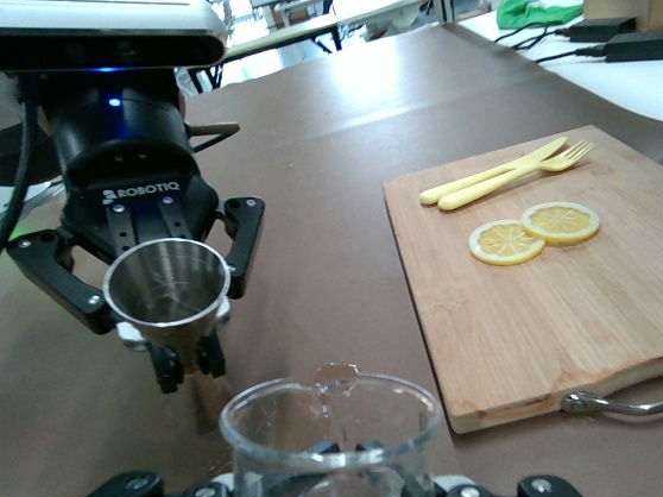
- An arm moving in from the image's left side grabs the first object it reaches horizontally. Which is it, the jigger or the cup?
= the jigger
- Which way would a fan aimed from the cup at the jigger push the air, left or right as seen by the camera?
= left
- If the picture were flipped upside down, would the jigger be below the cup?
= yes
